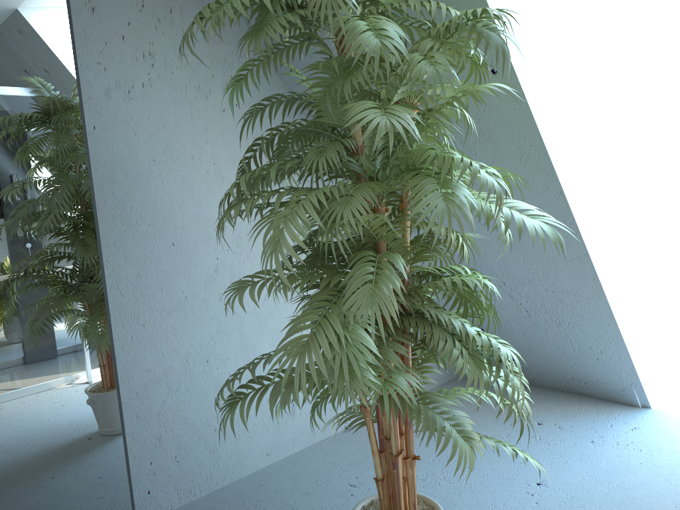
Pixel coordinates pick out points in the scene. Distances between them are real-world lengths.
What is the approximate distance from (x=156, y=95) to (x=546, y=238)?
171 cm

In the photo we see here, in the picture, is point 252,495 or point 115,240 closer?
point 115,240

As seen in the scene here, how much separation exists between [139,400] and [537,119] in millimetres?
1843

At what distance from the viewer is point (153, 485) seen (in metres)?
2.35

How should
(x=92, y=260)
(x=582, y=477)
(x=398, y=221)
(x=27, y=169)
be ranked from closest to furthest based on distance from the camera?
1. (x=398, y=221)
2. (x=27, y=169)
3. (x=92, y=260)
4. (x=582, y=477)

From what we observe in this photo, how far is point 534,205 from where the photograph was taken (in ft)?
7.97

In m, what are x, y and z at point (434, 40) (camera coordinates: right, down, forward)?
(0.22, -0.50, 1.37)

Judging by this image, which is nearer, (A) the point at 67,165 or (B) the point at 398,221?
(B) the point at 398,221

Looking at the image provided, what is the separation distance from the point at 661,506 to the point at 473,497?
2.20 feet

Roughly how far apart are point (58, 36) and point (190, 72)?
51 cm

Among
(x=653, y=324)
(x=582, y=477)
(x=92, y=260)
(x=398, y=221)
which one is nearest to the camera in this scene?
(x=398, y=221)

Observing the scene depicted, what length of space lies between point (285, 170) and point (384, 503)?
1014 mm

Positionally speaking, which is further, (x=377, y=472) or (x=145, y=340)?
(x=145, y=340)

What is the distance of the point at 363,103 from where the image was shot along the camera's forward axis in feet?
4.16

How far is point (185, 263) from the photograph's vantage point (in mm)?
2418

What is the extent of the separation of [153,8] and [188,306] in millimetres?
1184

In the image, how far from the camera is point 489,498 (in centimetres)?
230

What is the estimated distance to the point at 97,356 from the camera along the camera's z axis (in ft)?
7.21

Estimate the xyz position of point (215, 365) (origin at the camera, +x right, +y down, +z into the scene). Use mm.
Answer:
(-534, 475, 2528)

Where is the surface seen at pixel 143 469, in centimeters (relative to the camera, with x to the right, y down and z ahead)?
(-77, 84, 231)

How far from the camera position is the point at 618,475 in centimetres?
239

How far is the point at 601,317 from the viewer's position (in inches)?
107

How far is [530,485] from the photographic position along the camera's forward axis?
7.76ft
